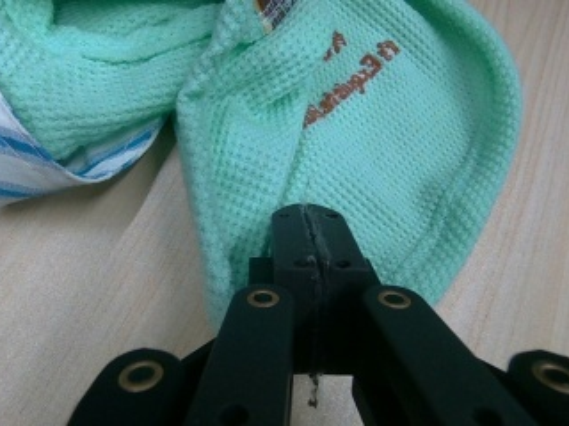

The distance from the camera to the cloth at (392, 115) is 13.7 cm.
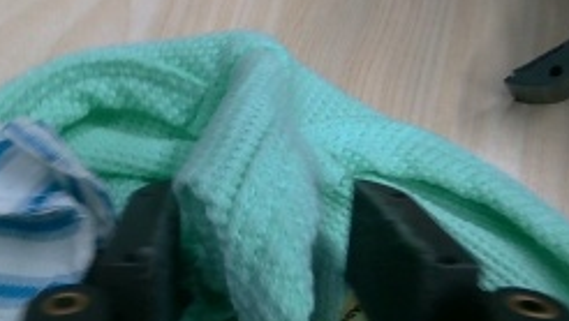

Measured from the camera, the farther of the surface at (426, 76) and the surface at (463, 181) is the surface at (426, 76).
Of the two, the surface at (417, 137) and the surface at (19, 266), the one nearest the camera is the surface at (19, 266).
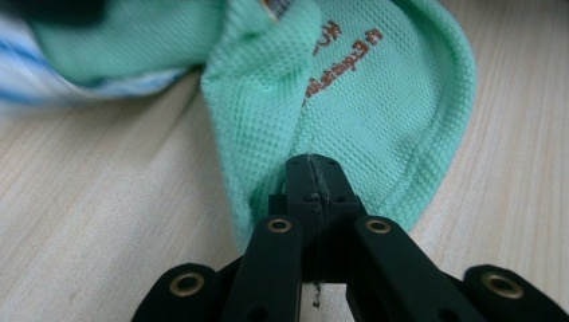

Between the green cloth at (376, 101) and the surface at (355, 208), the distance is 7.4 cm.
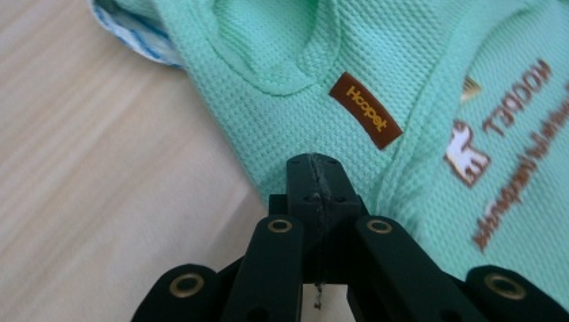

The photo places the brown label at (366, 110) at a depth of 10.4 cm.
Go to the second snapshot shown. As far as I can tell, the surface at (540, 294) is 7.3 cm from the camera.
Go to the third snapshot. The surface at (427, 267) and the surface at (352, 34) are 12.0 cm apart.
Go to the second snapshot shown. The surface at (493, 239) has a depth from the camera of 11.9 cm.
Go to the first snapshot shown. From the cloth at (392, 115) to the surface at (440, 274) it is 5.7 cm.
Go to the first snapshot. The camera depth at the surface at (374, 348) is 6.2 cm.
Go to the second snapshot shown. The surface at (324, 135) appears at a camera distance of 11.5 cm.
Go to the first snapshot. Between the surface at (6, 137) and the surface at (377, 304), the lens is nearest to the surface at (377, 304).
